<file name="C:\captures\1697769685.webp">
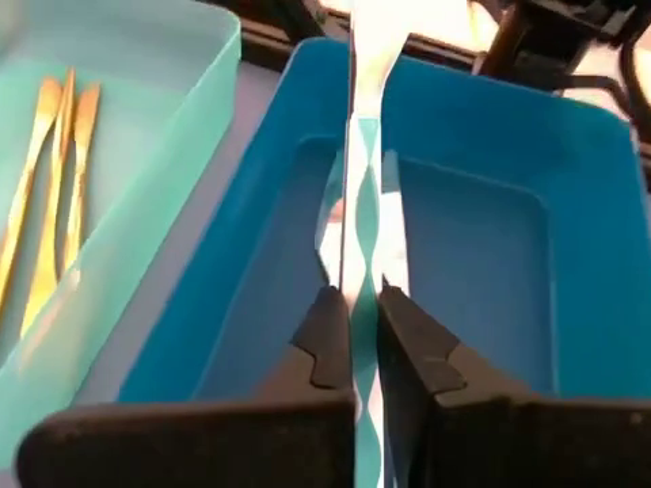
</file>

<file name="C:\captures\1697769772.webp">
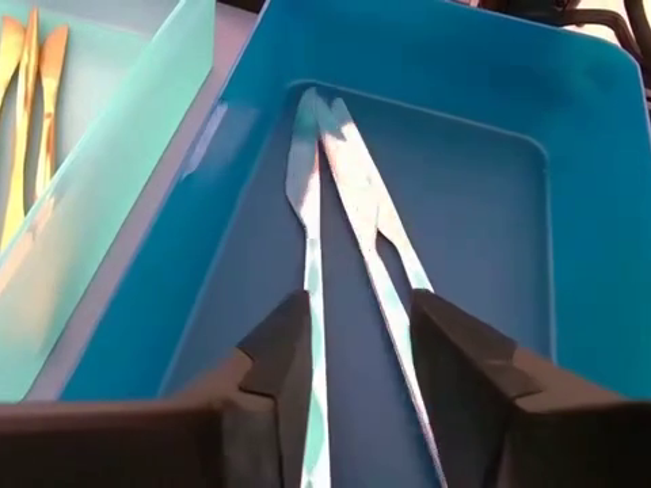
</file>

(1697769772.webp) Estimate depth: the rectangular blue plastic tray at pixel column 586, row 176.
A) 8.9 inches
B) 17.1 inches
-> A
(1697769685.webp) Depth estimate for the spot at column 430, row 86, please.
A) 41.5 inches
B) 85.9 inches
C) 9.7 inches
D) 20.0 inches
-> C
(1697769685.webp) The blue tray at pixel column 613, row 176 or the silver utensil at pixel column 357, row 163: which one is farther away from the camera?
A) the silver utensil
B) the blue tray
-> B
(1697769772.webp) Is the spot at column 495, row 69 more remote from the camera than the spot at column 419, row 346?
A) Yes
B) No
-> A
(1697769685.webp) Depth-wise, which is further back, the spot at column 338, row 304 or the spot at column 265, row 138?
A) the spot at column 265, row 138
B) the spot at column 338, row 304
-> A
